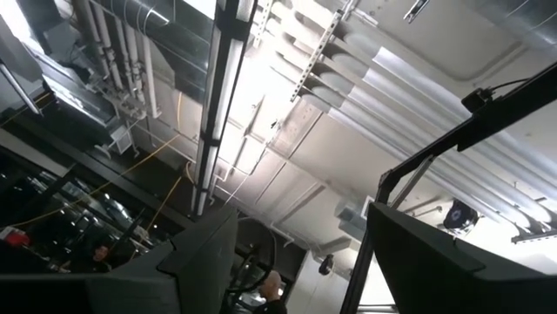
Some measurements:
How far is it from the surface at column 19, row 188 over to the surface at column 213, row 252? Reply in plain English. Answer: Looks like 560 centimeters.
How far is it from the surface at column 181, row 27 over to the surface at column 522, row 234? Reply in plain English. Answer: Looks like 296 centimeters.
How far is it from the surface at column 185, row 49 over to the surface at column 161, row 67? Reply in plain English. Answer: Looks like 80 centimeters.
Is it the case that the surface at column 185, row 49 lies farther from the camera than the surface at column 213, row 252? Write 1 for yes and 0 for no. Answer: 1
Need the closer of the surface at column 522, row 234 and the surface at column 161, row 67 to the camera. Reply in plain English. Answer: The surface at column 522, row 234 is closer to the camera.
